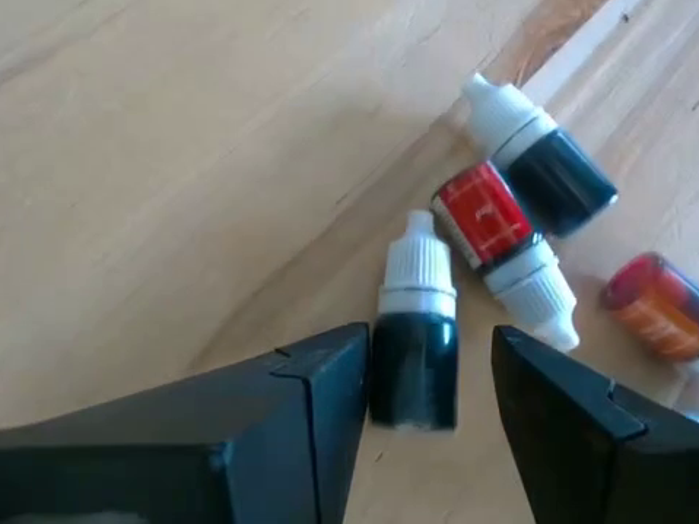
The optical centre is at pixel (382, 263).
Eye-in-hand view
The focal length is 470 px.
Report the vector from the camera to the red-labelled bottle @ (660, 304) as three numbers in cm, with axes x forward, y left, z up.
(11.1, -6.4, -1.0)
